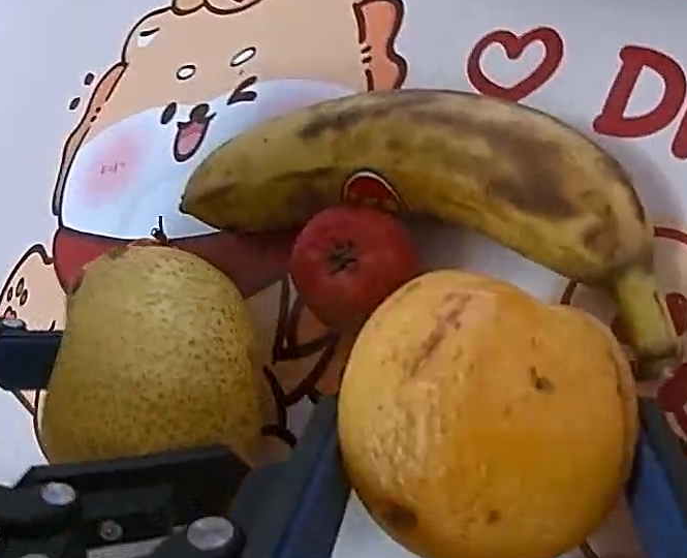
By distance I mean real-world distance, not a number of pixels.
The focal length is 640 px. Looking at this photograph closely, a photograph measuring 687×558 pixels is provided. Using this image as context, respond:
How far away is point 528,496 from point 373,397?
2.8 centimetres

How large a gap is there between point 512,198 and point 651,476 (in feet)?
0.236

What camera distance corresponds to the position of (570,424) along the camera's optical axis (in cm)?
8.9

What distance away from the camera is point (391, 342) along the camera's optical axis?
0.099 meters

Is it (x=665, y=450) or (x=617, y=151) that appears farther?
(x=617, y=151)

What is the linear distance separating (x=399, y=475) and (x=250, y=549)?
0.026 metres

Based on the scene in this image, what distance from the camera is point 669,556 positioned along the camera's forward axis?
0.249ft

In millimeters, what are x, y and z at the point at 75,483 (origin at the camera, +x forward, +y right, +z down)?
(121, -58, 42)

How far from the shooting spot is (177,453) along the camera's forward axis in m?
0.135

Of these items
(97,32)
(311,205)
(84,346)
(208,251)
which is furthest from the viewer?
(97,32)

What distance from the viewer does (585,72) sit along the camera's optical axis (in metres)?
0.169

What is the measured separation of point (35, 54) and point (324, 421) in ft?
1.143

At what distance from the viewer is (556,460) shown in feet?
0.290

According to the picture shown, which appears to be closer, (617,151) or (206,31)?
(617,151)

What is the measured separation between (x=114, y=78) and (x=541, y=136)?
229 mm

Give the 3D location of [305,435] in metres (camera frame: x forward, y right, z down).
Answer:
(0.106, -0.007, 0.027)

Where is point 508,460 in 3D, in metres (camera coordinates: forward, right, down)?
(0.088, 0.023, 0.027)

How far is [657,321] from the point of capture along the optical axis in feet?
0.425

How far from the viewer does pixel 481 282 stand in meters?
0.100

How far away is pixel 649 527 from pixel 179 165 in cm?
20.8

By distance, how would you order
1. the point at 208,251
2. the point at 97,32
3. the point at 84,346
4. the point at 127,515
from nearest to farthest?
1. the point at 127,515
2. the point at 84,346
3. the point at 208,251
4. the point at 97,32

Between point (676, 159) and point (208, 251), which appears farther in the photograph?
point (208, 251)

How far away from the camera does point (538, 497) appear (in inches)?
3.51
